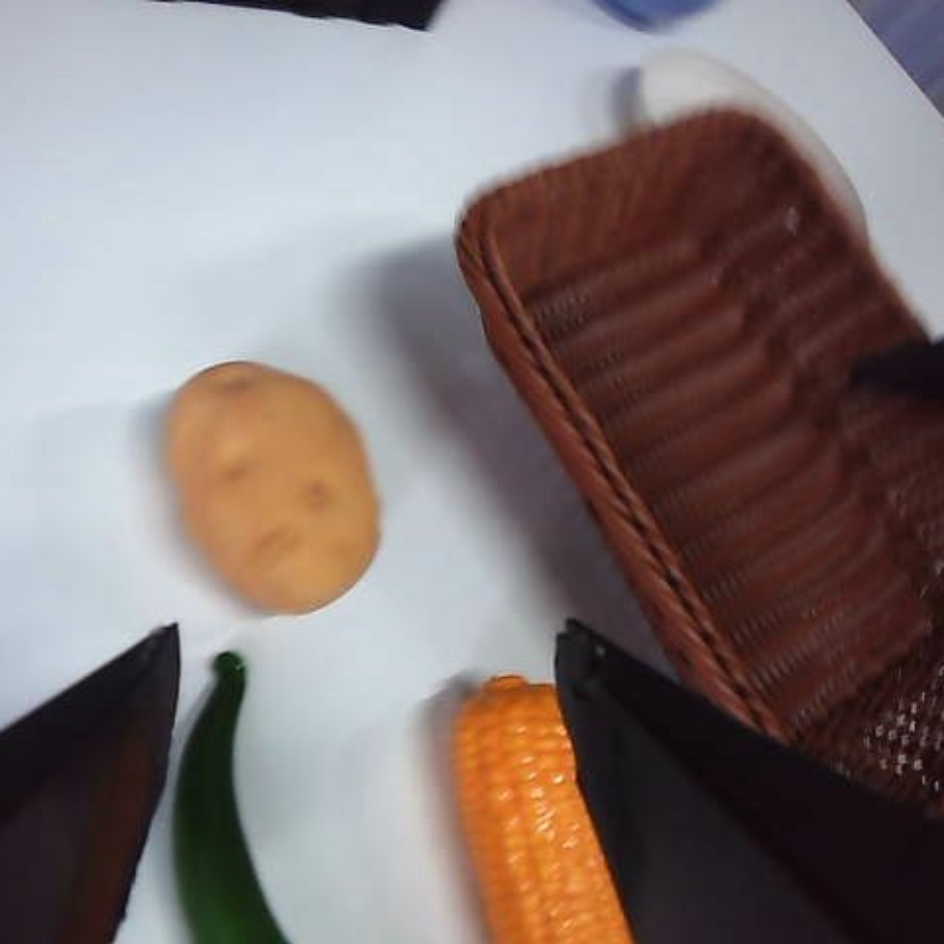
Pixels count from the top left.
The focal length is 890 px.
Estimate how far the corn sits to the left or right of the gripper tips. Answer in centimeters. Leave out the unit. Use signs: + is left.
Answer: -5.1
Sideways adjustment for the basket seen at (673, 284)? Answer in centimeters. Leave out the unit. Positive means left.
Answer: -14.4
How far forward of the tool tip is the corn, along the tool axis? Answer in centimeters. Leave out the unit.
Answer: 10.0
